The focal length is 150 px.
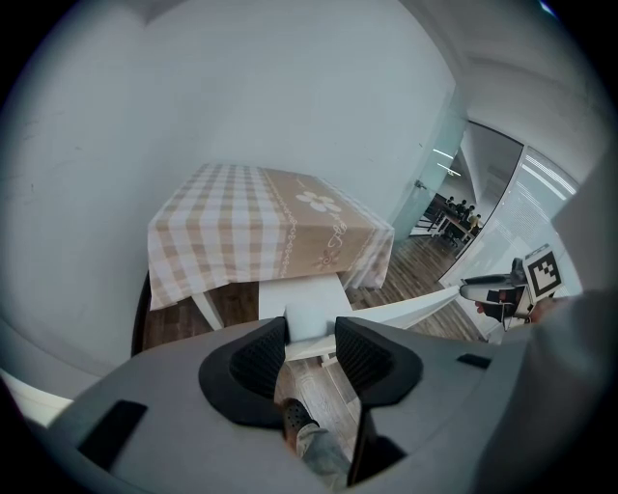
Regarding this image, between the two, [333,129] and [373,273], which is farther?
[333,129]

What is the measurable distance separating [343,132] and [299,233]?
3.008 ft

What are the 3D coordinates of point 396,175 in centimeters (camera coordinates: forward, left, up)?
(129.2, -88.4, 74.0)

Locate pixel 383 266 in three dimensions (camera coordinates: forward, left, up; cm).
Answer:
(64.0, -34.3, -9.6)

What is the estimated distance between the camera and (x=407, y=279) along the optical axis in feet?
5.223

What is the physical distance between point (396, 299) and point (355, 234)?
120.8cm

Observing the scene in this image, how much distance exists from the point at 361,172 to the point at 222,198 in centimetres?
112.4

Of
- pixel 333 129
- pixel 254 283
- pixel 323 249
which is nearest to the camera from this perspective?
pixel 323 249

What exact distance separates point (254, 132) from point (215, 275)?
0.768 meters

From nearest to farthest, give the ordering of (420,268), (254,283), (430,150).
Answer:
(254,283) → (430,150) → (420,268)

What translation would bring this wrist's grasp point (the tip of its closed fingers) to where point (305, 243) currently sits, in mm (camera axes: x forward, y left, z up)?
(312, 23, 62)

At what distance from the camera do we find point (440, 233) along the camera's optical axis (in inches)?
142.72

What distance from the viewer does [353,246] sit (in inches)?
20.85

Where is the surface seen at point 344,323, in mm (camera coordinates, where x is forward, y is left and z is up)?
(90, -23, -52)

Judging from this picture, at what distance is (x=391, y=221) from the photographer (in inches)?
65.70

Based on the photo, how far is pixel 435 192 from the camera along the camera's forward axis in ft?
5.458

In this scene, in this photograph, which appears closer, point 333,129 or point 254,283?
point 333,129

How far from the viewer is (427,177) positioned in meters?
1.371

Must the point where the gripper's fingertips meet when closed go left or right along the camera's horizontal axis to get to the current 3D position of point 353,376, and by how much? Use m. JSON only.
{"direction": "right", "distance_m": 0.020}

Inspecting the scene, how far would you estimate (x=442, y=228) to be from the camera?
3.519 meters

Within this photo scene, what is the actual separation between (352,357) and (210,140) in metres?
0.982

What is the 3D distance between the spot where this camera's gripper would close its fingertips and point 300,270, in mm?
394

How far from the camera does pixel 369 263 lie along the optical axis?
26.40 inches

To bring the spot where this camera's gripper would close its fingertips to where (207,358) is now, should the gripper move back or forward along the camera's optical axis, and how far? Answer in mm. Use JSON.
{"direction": "back", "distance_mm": 66}

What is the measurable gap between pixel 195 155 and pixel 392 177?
1627 millimetres

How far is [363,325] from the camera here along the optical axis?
0.081 m
